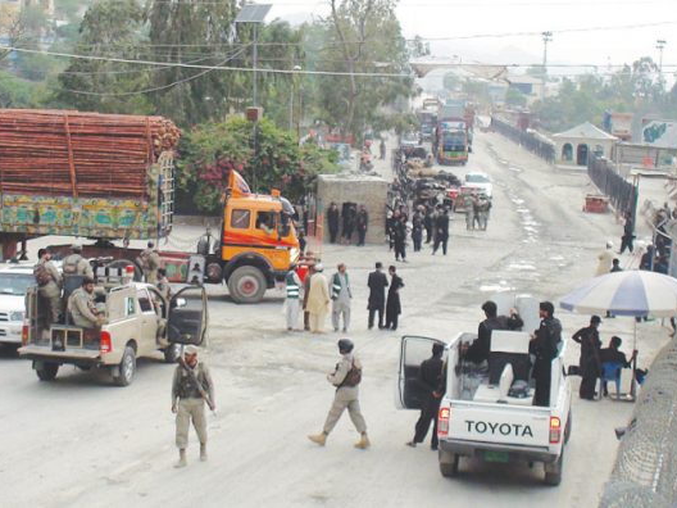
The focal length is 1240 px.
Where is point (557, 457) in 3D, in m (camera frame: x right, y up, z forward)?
(2.41, -2.24, 13.72)

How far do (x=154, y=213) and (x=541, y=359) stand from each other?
1571 centimetres

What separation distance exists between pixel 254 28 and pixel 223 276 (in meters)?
19.2

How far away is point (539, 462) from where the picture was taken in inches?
573

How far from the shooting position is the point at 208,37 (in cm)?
5488

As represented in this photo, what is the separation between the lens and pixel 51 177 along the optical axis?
28933 mm

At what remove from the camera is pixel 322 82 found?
78.4m

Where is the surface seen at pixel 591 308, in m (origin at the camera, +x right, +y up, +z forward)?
(3.83, -0.82, 18.85)

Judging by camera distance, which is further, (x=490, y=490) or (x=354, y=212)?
(x=354, y=212)

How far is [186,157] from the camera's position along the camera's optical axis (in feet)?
151

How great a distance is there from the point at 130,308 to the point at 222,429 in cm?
357

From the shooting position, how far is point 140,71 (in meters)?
57.9

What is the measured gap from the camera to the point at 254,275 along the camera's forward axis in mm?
29110

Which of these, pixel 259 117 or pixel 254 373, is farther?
pixel 259 117

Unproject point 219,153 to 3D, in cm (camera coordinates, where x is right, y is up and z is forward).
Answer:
(-434, 368, 4531)

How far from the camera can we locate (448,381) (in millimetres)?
14775

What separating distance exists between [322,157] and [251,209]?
16799 millimetres

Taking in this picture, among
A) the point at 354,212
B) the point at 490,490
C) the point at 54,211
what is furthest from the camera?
the point at 354,212

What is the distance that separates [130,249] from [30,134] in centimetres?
368

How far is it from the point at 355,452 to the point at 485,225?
114 feet

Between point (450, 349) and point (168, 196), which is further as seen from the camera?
point (168, 196)

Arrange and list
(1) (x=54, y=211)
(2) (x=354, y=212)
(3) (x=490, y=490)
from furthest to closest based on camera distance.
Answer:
(2) (x=354, y=212) > (1) (x=54, y=211) > (3) (x=490, y=490)

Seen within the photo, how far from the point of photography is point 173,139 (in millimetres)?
29825
